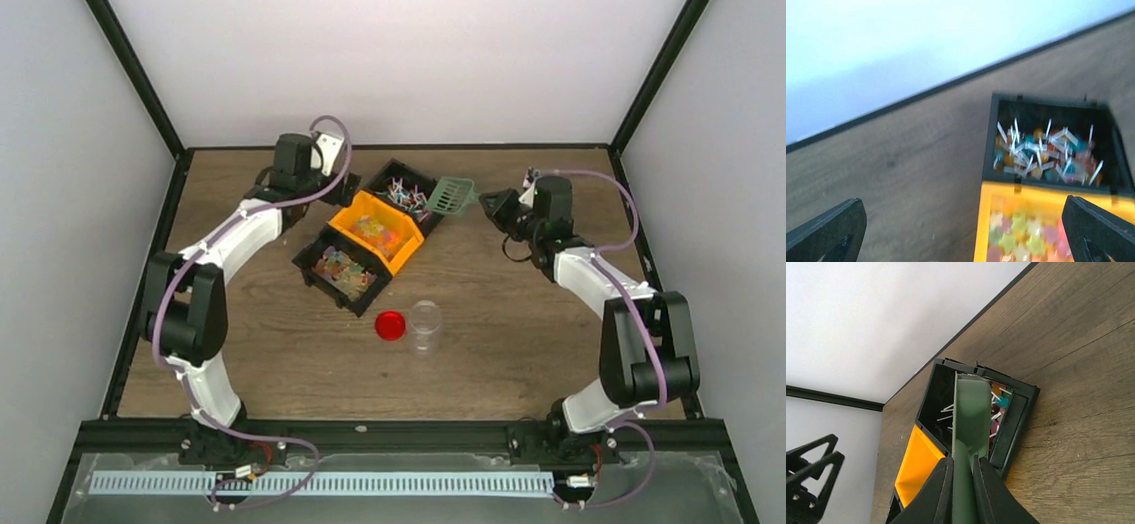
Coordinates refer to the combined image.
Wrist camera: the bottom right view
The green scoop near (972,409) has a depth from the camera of 13 centimetres.
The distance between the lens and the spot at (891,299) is 42 centimetres.
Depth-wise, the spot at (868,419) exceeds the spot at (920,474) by 47 centimetres.
